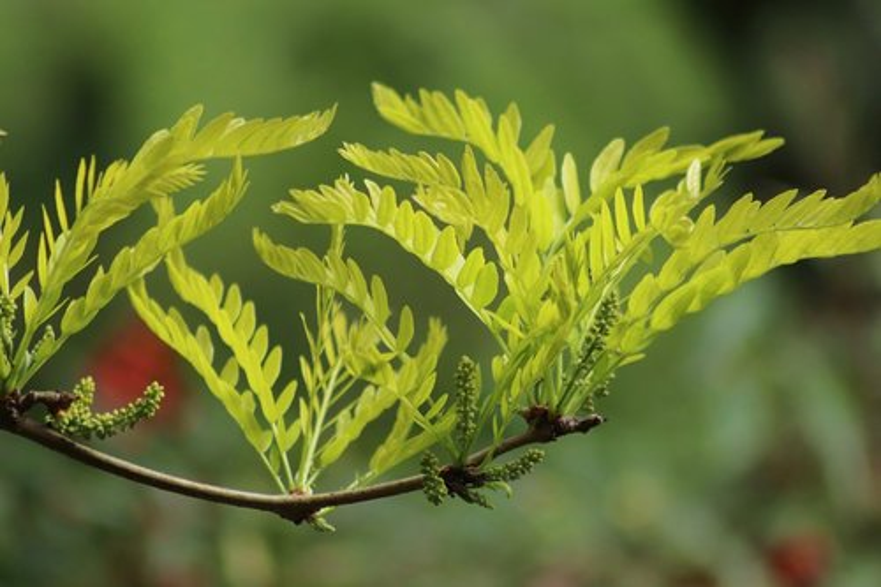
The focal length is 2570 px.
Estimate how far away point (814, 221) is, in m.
0.650
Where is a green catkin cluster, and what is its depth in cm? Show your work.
Location: (104, 420)
Edge pixels: (50, 422), (161, 401)
Apparent size = sqrt((161 - 50)^2 + (422 - 401)^2) = 113 px
Physical size ≈ 2.9 cm
Depth = focal length * physical size / apparent size = 2570 * 2.9 / 113 = 66.0 cm
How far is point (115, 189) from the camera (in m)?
0.645
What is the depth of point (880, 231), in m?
0.656
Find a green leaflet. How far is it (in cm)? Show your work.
Location: (402, 231)
Edge pixels: (293, 191), (492, 286)
Apparent size = sqrt((492 - 293)^2 + (286 - 191)^2) = 221 px
Physical size ≈ 5.7 cm
Depth = focal length * physical size / apparent size = 2570 * 5.7 / 221 = 66.3 cm
